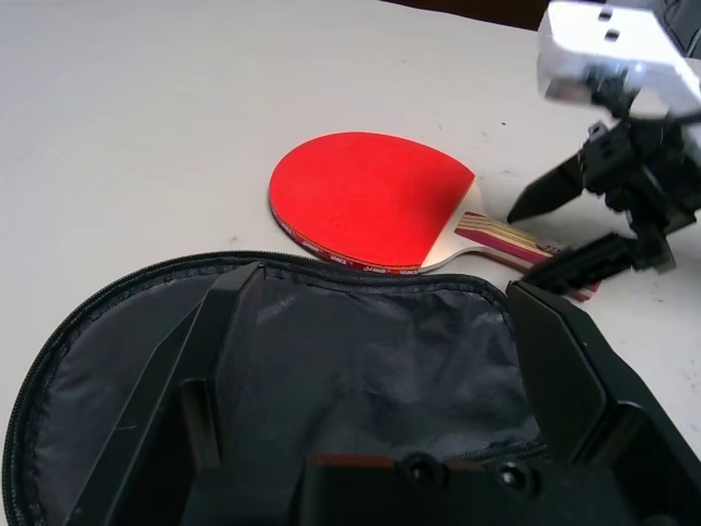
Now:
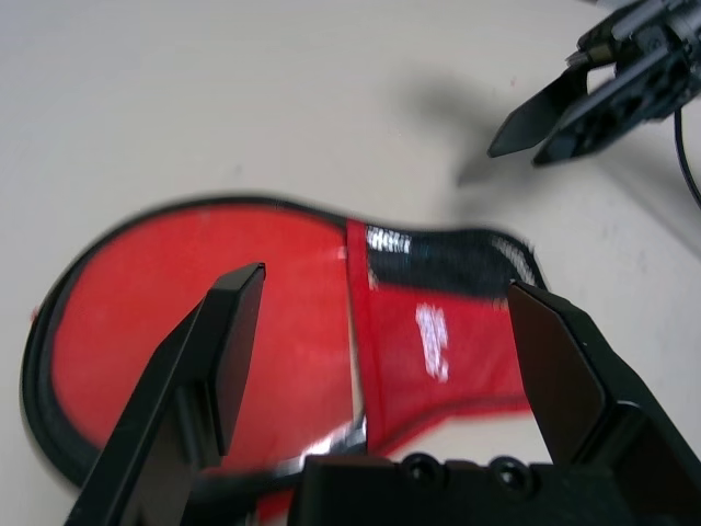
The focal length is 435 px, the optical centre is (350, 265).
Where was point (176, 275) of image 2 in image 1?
hidden
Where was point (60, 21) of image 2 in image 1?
[89, 112]
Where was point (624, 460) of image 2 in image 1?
on the gripper
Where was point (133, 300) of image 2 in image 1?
hidden
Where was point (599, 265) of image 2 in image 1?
[640, 306]
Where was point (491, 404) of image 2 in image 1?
hidden
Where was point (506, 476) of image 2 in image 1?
on the gripper
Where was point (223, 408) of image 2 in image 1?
on the gripper
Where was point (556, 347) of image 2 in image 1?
on the gripper
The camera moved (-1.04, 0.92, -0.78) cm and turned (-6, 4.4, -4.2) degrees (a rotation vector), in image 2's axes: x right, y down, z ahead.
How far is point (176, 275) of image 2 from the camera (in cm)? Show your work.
In image 1: hidden, so can't triangulate
Estimated depth ~ 24.5 cm
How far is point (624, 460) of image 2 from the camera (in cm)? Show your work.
In image 1: it moves with the camera, so can't triangulate
Estimated depth ~ 7.9 cm
